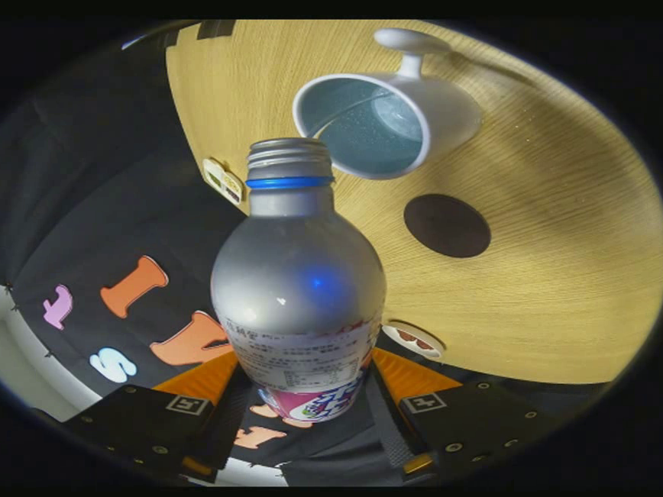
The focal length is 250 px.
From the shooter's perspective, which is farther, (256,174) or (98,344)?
(98,344)

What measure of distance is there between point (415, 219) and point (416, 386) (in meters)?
0.184

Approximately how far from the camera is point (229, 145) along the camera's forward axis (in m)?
0.355

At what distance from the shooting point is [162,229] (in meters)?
0.601

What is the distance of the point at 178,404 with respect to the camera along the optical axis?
6.0 centimetres

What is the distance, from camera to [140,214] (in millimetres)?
578

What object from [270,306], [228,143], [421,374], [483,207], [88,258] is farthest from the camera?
[88,258]

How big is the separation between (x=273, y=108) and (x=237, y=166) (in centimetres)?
20.7

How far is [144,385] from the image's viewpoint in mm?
497

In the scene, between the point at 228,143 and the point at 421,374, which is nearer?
the point at 421,374

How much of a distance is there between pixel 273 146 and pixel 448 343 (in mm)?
482

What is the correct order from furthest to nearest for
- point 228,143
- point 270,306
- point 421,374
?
point 228,143
point 421,374
point 270,306

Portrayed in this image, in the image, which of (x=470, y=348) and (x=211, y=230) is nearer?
(x=470, y=348)

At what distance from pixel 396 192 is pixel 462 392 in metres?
0.197

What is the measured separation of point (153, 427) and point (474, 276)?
0.937 ft

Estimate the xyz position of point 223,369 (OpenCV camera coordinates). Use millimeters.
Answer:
(-51, 68, 100)

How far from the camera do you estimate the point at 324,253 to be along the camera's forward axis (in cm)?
7.8

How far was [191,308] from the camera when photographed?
602mm

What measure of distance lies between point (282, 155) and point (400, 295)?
0.369 metres

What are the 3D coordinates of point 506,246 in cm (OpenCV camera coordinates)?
(15.1, -0.5, 17.6)

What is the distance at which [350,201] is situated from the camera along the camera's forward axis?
286 millimetres

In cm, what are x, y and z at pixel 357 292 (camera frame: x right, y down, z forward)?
(0.9, 1.6, 8.0)

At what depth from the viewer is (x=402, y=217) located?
0.249 meters
